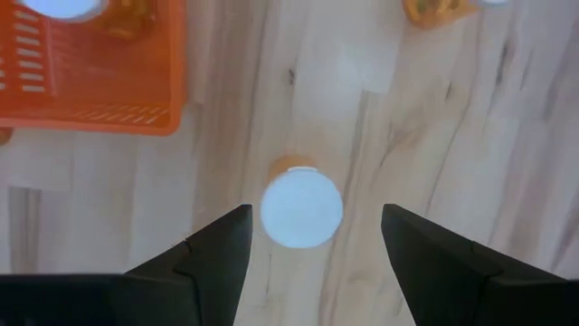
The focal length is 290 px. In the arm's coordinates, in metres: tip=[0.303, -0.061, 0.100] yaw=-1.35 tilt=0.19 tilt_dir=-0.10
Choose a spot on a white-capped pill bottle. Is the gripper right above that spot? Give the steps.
White-capped pill bottle: at (301, 210)
Spot straight below the gripper: (305, 183)
Error right in the image ≈ -0.002 m
Error up in the image ≈ -0.015 m
Image right, in the arm's axes = (cos(yaw), sin(yaw)) = (cos(-1.35), sin(-1.35)) = (0.219, -0.976)
Image up, in the arm's axes = (-sin(yaw), cos(yaw)) = (0.976, 0.219)
Move = error right · image right + error up · image up = -0.002 · (0.219, -0.976) + (-0.015) · (0.976, 0.219) = (-0.015, -0.001) m
Goal = tip + move = (0.303, -0.061) + (-0.015, -0.001) = (0.288, -0.062) m
Distance to move = √((-0.015)² + (-0.001)²) = 0.015 m
Lined up (within 0.02 m)? 0.015 < 0.02, so yes
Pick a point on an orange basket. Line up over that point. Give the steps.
Orange basket: at (99, 100)
Spot straight below the gripper: (305, 183)
Error right in the image ≈ -0.136 m
Error up in the image ≈ 0.045 m
Image right, in the arm's axes = (cos(yaw), sin(yaw)) = (cos(-1.35), sin(-1.35)) = (0.219, -0.976)
Image up, in the arm's axes = (-sin(yaw), cos(yaw)) = (0.976, 0.219)
Move = error right · image right + error up · image up = -0.136 · (0.219, -0.976) + 0.045 · (0.976, 0.219) = (0.014, 0.143) m
Goal = tip + move = (0.303, -0.061) + (0.014, 0.143) = (0.317, 0.082) m
Distance to move = √(0.014² + 0.143²) = 0.144 m
Already lined up (within 0.02 m)? 0.144 ≥ 0.02, so no
